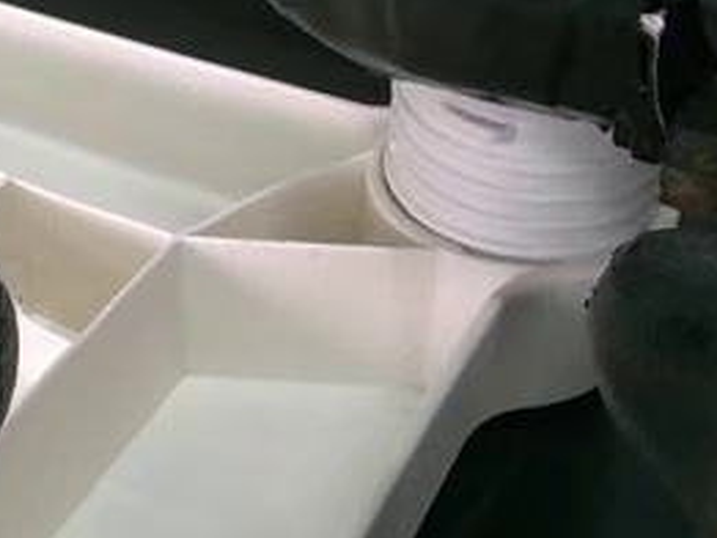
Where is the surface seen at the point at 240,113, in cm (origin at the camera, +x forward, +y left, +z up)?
(22.2, 2.4, 3.1)

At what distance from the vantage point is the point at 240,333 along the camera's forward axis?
0.20 metres

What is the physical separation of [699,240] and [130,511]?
0.349 ft

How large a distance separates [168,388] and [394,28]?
7.3cm

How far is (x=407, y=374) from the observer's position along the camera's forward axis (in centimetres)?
20.1

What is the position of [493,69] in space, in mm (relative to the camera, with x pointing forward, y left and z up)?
(160, -18, 28)

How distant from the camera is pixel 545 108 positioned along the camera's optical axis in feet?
0.53

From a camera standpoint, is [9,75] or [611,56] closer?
[611,56]

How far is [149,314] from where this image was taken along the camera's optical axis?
18.3cm

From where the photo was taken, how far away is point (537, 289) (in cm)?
19.7

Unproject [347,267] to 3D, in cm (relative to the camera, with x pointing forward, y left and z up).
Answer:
(19.2, 0.2, 0.0)

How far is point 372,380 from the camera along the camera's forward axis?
0.658 feet

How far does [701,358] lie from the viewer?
0.09m

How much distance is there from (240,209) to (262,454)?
0.143 ft

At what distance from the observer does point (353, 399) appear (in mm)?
198

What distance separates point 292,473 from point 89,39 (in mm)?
103

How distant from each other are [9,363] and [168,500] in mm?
84

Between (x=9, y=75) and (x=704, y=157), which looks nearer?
(x=704, y=157)

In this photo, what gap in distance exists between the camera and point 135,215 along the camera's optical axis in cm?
22.2

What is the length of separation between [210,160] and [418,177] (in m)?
0.05
